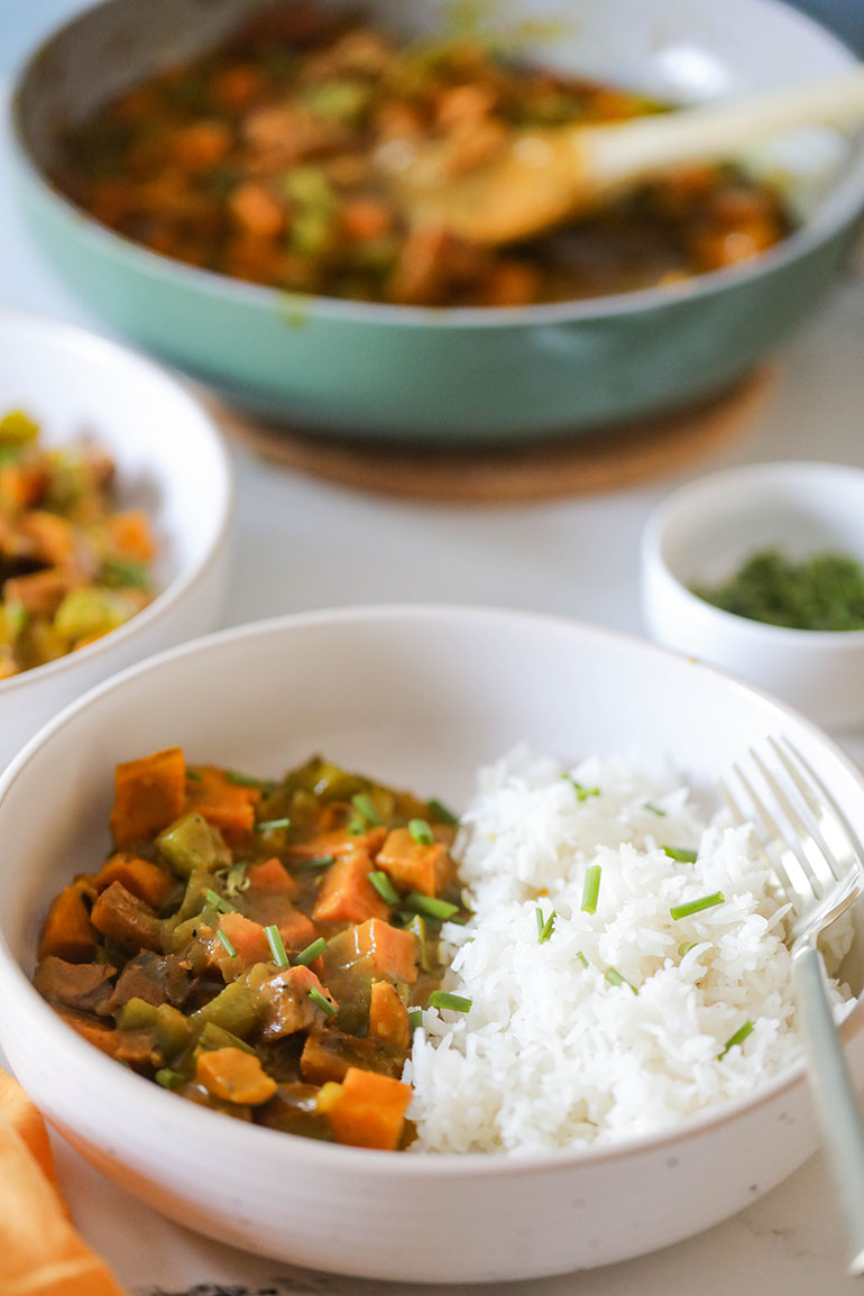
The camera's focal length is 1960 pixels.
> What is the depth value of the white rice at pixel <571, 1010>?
0.415 meters.
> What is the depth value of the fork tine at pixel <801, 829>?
0.453 meters.
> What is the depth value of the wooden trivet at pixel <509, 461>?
0.654 meters.
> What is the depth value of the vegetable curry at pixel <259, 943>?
0.436 meters.
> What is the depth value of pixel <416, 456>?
0.656 meters.
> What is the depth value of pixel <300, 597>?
0.603 meters.
